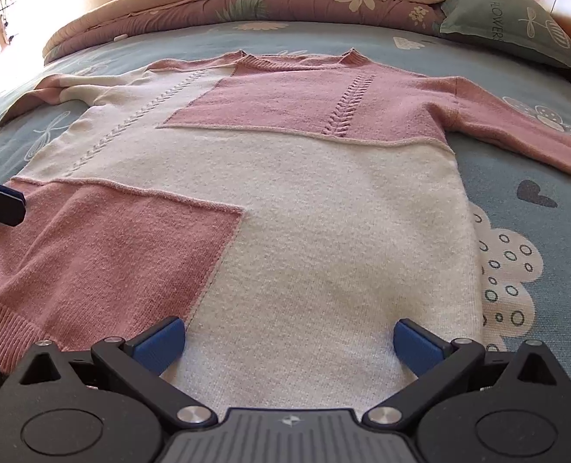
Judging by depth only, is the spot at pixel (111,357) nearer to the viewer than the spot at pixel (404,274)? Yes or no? Yes
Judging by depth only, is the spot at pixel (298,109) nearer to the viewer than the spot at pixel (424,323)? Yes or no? No
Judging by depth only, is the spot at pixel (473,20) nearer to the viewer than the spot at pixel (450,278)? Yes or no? No
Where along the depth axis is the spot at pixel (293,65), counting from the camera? Roughly 41.4 cm
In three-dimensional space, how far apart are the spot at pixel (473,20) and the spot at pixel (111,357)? Roughly 91.9 cm
